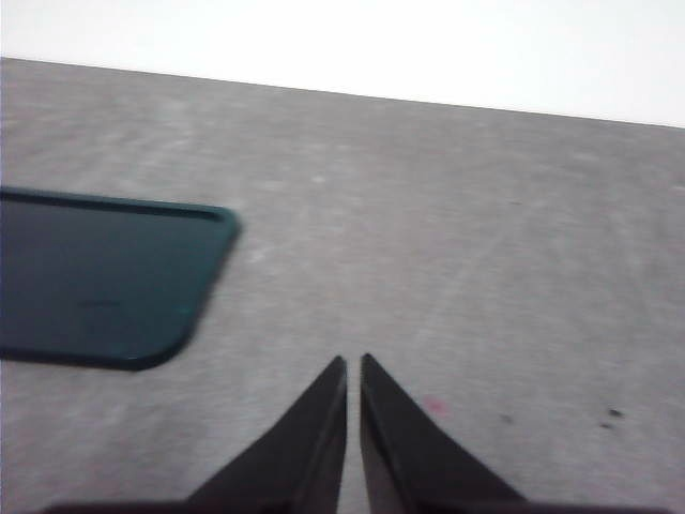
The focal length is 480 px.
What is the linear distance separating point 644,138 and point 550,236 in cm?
35.2

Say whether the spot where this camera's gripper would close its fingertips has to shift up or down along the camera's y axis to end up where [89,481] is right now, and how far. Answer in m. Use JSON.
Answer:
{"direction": "down", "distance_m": 0.066}

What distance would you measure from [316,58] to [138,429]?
1.869 ft

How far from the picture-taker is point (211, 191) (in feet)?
1.381

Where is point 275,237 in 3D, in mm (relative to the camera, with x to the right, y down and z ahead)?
(-58, -14, 371)

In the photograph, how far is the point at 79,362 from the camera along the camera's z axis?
0.255m

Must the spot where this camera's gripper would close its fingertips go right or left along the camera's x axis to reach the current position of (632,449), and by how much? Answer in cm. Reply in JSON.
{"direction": "right", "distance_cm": 14.1}

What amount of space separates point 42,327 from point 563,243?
1.235ft

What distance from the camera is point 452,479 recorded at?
0.071m

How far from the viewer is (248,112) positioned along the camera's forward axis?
58.9cm

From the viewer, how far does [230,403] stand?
0.245 meters

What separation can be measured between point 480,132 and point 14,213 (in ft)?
1.625

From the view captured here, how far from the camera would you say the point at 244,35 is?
2.167 feet

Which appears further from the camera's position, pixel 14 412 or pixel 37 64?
pixel 37 64

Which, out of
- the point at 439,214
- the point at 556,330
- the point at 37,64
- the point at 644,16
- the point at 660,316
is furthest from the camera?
the point at 37,64

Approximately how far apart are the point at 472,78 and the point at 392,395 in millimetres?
654

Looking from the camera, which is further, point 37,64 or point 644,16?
point 37,64

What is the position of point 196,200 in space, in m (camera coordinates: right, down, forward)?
(-0.129, -0.046, 0.405)

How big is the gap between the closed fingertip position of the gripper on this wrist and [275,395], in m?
0.140

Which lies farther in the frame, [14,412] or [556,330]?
[556,330]

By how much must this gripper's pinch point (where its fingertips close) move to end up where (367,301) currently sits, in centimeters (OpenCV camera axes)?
(1.0, 0.1, 19.6)

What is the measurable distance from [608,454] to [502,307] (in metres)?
0.110

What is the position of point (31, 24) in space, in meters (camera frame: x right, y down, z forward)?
(-0.439, -0.319, 0.661)

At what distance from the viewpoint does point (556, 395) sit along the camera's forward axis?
269mm

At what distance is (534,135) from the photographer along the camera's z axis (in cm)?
61.4

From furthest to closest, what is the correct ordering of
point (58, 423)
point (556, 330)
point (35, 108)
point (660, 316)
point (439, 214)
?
point (35, 108)
point (439, 214)
point (660, 316)
point (556, 330)
point (58, 423)

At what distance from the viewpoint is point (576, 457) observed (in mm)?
237
